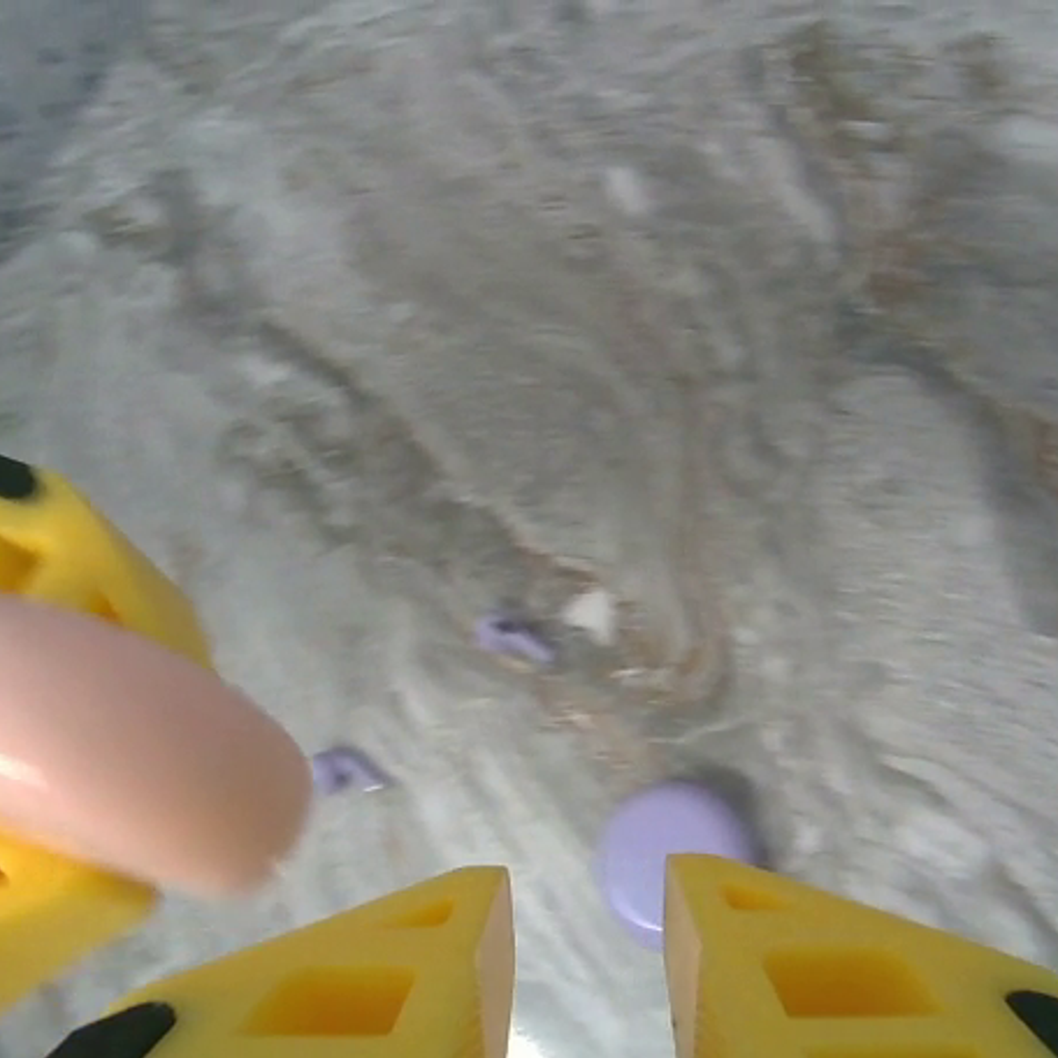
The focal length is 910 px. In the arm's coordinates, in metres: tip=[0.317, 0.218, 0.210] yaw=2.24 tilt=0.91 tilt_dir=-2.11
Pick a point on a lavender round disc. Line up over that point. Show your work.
Lavender round disc: pixel (678, 817)
Going straight down, the gripper lands at: (866, 906)
Error right in the picture ~ -0.048 m
Error up in the picture ~ 0.024 m
Picture right, in the arm's axes = (cos(yaw), sin(yaw)) = (cos(2.24), sin(2.24)) = (-0.620, 0.784)
Picture up, in the arm's axes = (-sin(yaw), cos(yaw)) = (-0.784, -0.620)
Move = error right * picture right + error up * picture up = -0.048 * (-0.620, 0.784) + 0.024 * (-0.784, -0.620) = (0.011, -0.053) m
Target = tip + move = (0.317, 0.218) + (0.011, -0.053) = (0.328, 0.165) m
Distance to move = sqrt(0.011**2 + (-0.053)**2) = 0.054 m
Already lined up (within 0.02 m)? 0.054 >= 0.02, so no
